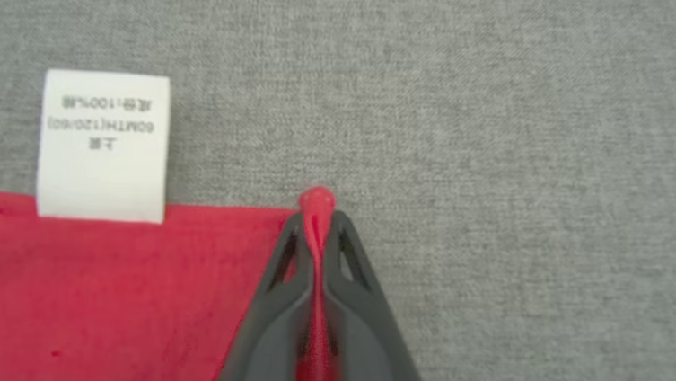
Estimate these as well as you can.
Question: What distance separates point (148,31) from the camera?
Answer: around 4.7 in

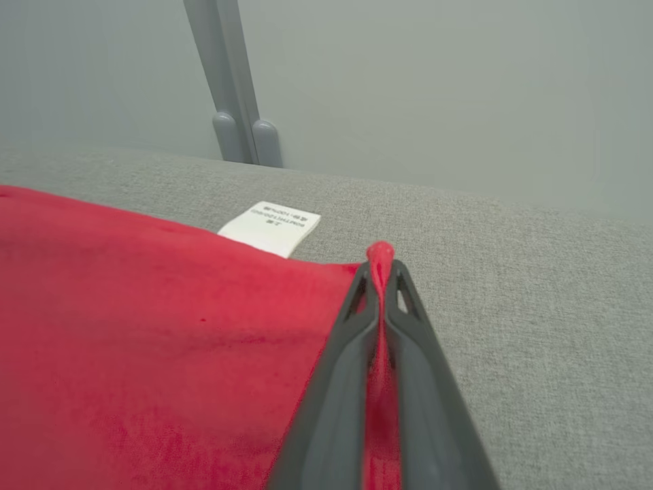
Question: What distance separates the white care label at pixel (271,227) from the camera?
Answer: around 9.1 in

